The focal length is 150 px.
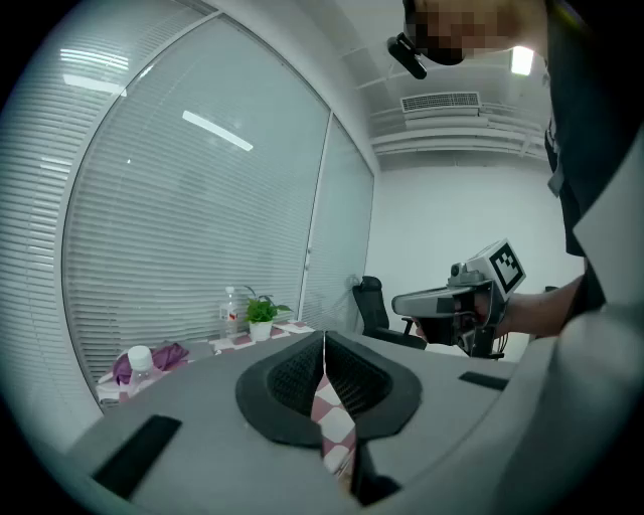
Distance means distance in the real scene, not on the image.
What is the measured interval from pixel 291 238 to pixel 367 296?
3.875 ft

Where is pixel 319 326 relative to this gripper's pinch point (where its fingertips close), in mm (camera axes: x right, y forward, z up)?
(-38, 1070, -524)

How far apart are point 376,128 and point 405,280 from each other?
89.75 inches

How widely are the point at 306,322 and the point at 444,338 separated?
983mm

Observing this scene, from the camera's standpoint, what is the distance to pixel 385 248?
1852 millimetres

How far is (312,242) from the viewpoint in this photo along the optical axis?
1.02 m

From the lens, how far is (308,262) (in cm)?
97.6

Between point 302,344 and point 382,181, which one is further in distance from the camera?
point 382,181

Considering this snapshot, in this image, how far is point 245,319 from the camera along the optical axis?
541mm

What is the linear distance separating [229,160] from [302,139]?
54.8 centimetres

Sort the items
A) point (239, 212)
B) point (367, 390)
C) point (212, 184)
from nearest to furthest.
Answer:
point (367, 390) < point (212, 184) < point (239, 212)

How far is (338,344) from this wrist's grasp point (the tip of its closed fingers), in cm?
2.4

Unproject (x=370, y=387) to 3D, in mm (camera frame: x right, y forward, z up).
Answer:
(24, 59, -65)

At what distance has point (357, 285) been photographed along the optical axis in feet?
5.73

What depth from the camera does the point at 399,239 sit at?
179.9 centimetres

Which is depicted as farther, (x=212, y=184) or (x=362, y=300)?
(x=362, y=300)

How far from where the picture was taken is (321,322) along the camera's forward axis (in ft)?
3.93

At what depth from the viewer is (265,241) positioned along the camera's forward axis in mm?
729

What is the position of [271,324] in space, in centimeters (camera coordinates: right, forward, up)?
(-22.5, 60.4, -29.5)

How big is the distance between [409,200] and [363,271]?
1147 mm

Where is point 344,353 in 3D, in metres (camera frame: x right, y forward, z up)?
(0.013, 0.080, -0.058)

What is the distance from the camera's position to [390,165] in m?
2.02

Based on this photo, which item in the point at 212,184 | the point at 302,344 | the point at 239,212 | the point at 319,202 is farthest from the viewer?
the point at 319,202

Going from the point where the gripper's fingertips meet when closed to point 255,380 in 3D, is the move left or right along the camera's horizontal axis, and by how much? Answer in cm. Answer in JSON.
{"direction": "left", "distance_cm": 3.6}

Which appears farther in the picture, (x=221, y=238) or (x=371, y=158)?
(x=371, y=158)

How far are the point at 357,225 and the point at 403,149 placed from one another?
4.608 feet

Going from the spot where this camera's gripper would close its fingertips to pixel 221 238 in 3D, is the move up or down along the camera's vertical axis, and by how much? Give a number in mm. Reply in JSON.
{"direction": "up", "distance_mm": 126}
